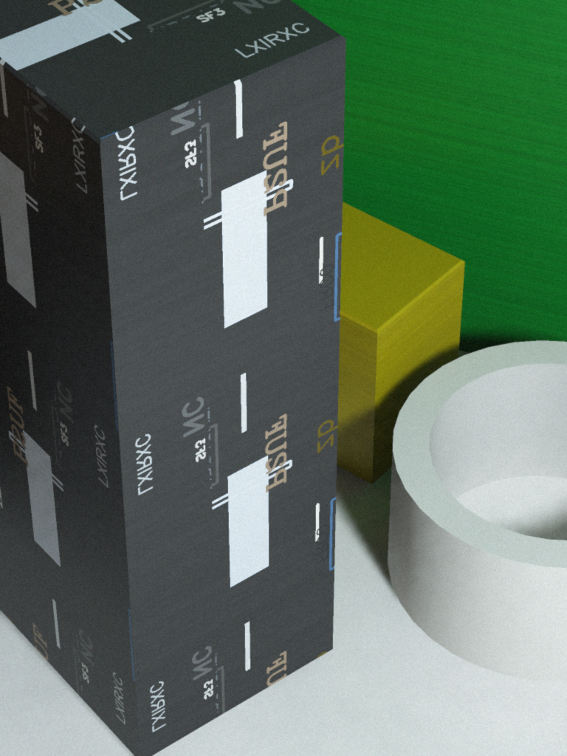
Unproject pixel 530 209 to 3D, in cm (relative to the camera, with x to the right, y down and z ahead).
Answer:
(7.9, -5.4, 72.3)

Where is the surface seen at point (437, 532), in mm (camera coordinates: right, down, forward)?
(44, 44, 645)

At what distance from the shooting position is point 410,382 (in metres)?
0.71

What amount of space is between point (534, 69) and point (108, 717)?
0.23 metres

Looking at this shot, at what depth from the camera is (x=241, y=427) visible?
0.58 m

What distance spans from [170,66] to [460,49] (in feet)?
0.64

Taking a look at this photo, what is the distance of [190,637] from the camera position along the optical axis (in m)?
0.62

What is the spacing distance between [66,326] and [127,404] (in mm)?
25

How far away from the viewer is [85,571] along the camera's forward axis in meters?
0.61

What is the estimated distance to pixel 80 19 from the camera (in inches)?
20.99

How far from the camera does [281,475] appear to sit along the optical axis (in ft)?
1.99

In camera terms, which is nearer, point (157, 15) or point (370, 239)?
point (157, 15)

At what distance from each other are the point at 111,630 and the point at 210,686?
1.62 inches

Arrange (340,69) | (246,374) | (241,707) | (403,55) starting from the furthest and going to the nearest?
1. (403,55)
2. (241,707)
3. (246,374)
4. (340,69)

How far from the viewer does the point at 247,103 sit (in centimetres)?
51.9

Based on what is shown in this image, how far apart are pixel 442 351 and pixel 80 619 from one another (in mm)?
160

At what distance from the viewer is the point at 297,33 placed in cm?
52.9

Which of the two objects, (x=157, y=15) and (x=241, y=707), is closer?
(x=157, y=15)

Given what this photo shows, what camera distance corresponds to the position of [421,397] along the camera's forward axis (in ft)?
2.24

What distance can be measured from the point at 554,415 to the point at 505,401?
0.058 ft

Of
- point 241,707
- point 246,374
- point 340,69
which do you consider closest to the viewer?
point 340,69

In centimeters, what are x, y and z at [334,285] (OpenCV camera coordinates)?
(1.3, -2.4, 57.6)
